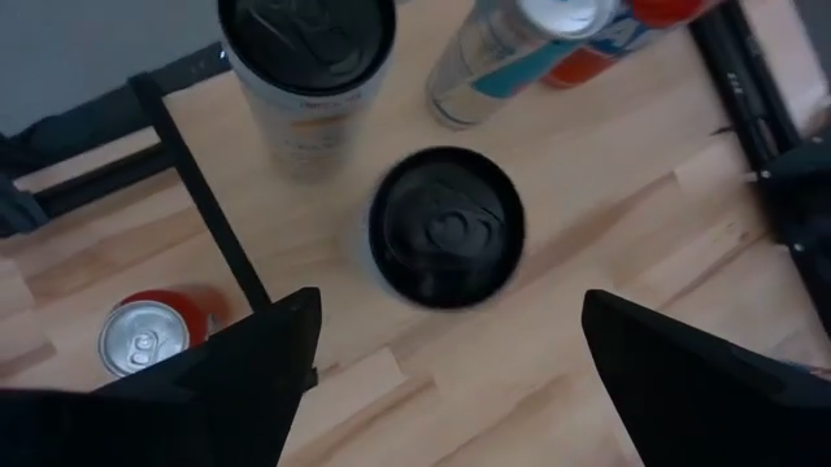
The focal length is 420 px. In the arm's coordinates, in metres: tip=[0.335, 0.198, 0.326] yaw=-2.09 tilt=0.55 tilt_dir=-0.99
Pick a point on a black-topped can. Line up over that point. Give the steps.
Black-topped can: at (443, 226)
Going straight down, the gripper lands at: (429, 307)
Offset right in the picture: about 0.005 m
Offset up in the picture: about 0.026 m
Picture right, in the arm's axes = (cos(yaw), sin(yaw)) = (cos(-2.09), sin(-2.09)) = (-0.496, -0.868)
Picture up, in the arm's axes = (-sin(yaw), cos(yaw)) = (0.868, -0.496)
Move = offset right * picture right + offset up * picture up = 0.005 * (-0.496, -0.868) + 0.026 * (0.868, -0.496) = (0.020, -0.017) m
New position = tip + move = (0.335, 0.198) + (0.020, -0.017) = (0.355, 0.181) m
Distance to move = sqrt(0.020^2 + (-0.017)^2) = 0.026 m
Already lined up (within 0.02 m)? 0.026 >= 0.02, so no
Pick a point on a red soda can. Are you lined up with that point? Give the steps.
Red soda can: at (613, 43)
Going straight down, the gripper lands at: (429, 307)
Offset right in the picture: about 0.137 m
Offset up in the picture: about 0.153 m
Picture right, in the arm's axes = (cos(yaw), sin(yaw)) = (cos(-2.09), sin(-2.09)) = (-0.496, -0.868)
Picture up, in the arm's axes = (-sin(yaw), cos(yaw)) = (0.868, -0.496)
Move = offset right * picture right + offset up * picture up = 0.137 * (-0.496, -0.868) + 0.153 * (0.868, -0.496) = (0.065, -0.195) m
New position = tip + move = (0.335, 0.198) + (0.065, -0.195) = (0.400, 0.003) m
Distance to move = sqrt(0.065^2 + (-0.195)^2) = 0.206 m
Lined up (within 0.02 m)? 0.206 >= 0.02, so no
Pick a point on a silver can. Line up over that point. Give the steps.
Silver can: at (143, 336)
Going straight down, the gripper lands at: (429, 307)
Offset right in the picture: about -0.138 m
Offset up in the picture: about -0.024 m
Picture right, in the arm's axes = (cos(yaw), sin(yaw)) = (cos(-2.09), sin(-2.09)) = (-0.496, -0.868)
Picture up, in the arm's axes = (-sin(yaw), cos(yaw)) = (0.868, -0.496)
Move = offset right * picture right + offset up * picture up = -0.138 * (-0.496, -0.868) + (-0.024) * (0.868, -0.496) = (0.048, 0.132) m
New position = tip + move = (0.335, 0.198) + (0.048, 0.132) = (0.383, 0.330) m
Distance to move = sqrt(0.048^2 + 0.132^2) = 0.140 m
Already lined up (within 0.02 m)? 0.140 >= 0.02, so no
